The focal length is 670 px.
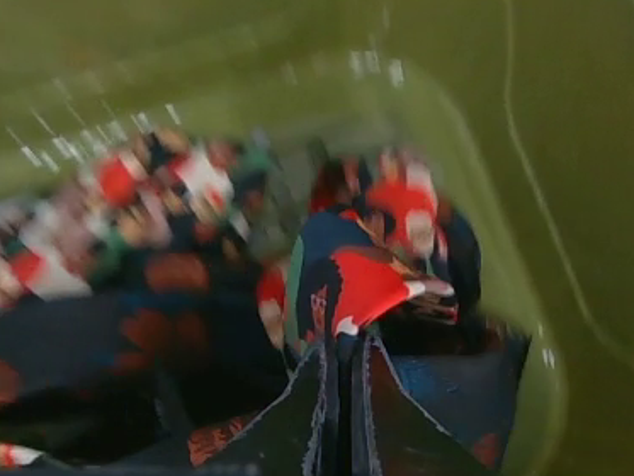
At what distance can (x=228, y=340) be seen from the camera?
0.28 metres

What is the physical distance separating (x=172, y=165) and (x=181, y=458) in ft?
0.47

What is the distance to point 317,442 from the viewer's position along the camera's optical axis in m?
0.09

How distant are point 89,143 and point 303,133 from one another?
105 millimetres

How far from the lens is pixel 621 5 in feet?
0.69

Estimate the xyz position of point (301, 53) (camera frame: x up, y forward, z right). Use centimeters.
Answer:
(8.8, 32.5, -0.7)

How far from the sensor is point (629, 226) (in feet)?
0.78

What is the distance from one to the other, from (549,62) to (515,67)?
0.88 inches

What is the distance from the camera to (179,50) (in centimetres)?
29.8

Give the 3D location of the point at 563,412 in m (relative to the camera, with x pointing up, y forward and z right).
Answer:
(-0.084, 0.313, 0.119)

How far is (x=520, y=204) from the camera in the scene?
0.31m

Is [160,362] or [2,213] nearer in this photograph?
[160,362]

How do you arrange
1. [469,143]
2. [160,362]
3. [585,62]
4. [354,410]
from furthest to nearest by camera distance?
[469,143] > [160,362] > [585,62] > [354,410]

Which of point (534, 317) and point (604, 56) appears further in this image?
point (534, 317)

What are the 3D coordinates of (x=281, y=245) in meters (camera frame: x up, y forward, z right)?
(-0.004, 0.327, -0.017)

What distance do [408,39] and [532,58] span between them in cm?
7.2

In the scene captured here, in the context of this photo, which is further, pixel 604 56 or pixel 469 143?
pixel 469 143

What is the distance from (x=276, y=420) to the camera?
0.314 ft

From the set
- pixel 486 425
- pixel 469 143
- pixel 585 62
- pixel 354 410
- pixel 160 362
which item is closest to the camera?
pixel 354 410

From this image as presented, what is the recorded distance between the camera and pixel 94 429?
0.921 ft

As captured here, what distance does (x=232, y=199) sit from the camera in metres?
0.32

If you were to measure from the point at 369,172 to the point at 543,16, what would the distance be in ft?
0.29

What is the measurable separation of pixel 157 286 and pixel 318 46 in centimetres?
13.6
